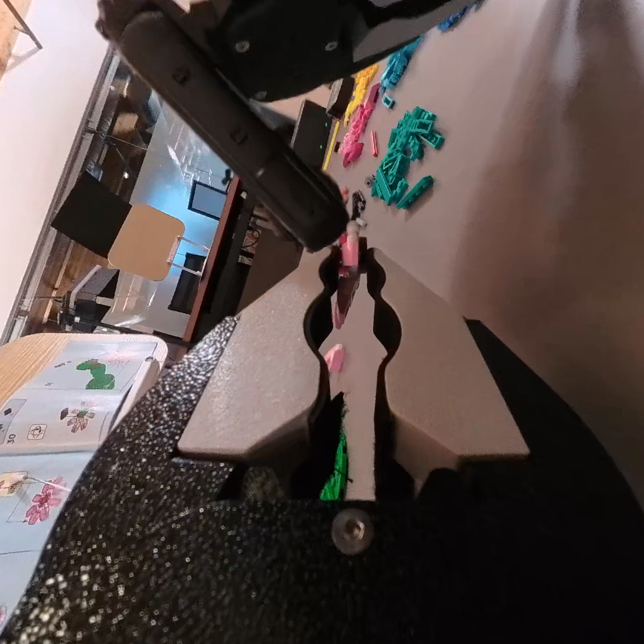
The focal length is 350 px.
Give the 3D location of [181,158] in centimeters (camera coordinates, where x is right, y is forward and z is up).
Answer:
(-147.2, 374.7, 178.3)

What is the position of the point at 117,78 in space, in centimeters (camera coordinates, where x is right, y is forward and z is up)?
(-203.7, 349.0, 247.5)

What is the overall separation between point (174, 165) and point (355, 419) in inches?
166.28

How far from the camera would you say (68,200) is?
139.9cm

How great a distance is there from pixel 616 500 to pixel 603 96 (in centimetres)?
12.8

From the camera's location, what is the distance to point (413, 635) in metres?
0.04

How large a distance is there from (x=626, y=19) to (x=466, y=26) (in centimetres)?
14.6

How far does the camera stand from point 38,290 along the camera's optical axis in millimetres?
3596

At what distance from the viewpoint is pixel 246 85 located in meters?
0.15

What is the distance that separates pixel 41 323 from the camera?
392.5cm

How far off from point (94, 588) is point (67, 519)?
0.01 metres

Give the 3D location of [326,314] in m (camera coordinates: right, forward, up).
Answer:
(0.002, 0.108, 0.003)

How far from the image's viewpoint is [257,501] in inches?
2.32

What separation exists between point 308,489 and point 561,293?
19.4cm

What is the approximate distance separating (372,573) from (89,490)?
1.86 inches

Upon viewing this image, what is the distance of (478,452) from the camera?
0.06 meters

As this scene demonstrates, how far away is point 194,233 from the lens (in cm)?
375.4

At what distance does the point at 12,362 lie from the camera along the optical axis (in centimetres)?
54.7
